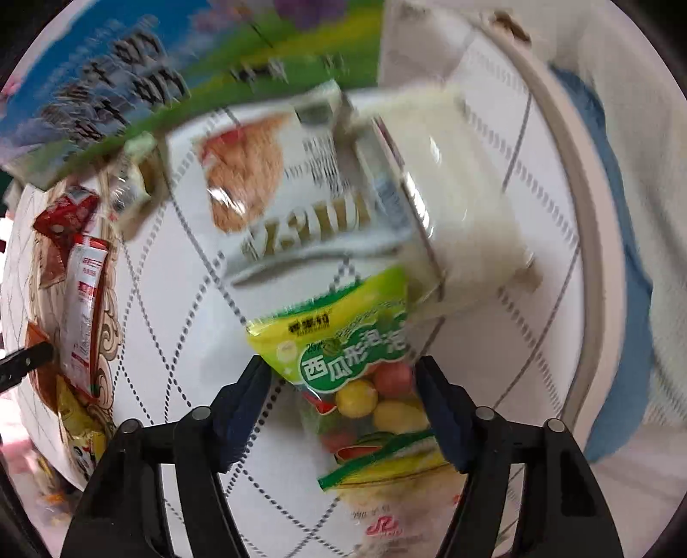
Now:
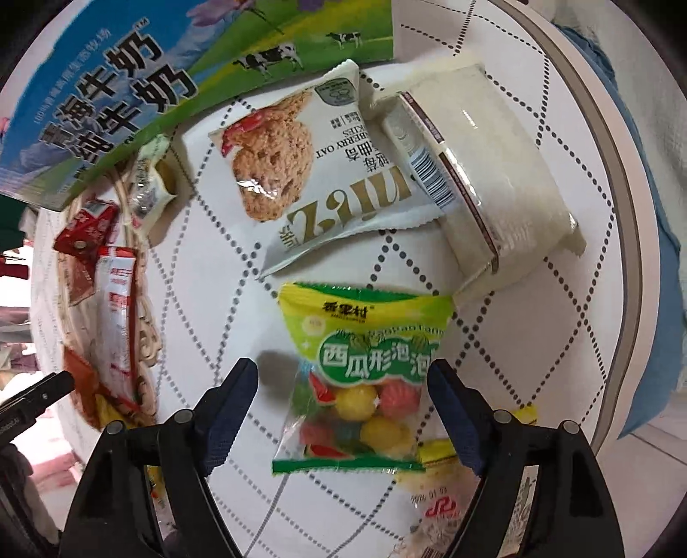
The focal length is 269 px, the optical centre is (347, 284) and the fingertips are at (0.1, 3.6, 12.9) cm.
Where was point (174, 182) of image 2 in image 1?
[153, 182]
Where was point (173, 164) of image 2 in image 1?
[155, 164]
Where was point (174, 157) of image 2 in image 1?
[158, 157]
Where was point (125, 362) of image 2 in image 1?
[85, 353]
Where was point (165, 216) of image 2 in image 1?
[139, 214]
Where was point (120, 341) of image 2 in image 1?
[84, 331]
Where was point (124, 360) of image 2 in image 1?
[85, 351]
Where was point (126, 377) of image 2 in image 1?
[85, 367]
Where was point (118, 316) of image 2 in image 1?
[85, 306]
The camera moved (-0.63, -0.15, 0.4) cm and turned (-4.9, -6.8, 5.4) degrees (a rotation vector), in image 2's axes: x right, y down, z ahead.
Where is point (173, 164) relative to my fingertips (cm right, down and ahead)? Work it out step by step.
Match in image 1: (155, 164)
Lens distortion: too large to triangulate
Depth by eye ≈ 13.7 cm
Right of the camera ≈ -11.6 cm
Down from the camera ≈ -8.0 cm
From the fingertips = (right, down, depth) - fingertips = (-11.6, -8.0, 13.7) - (0.1, 3.6, 12.9) = (-11.7, -11.6, 0.8) cm
Between the fingers? no
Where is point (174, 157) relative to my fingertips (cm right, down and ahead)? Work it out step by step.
Match in image 1: (158, 157)
Lens distortion: too large to triangulate
Depth by eye ≈ 13.7 cm
Right of the camera ≈ -11.6 cm
Down from the camera ≈ -8.5 cm
From the fingertips = (right, down, depth) - fingertips = (-11.6, -8.5, 13.7) - (0.1, 3.6, 12.9) = (-11.7, -12.1, 0.8) cm
Between the fingers? no
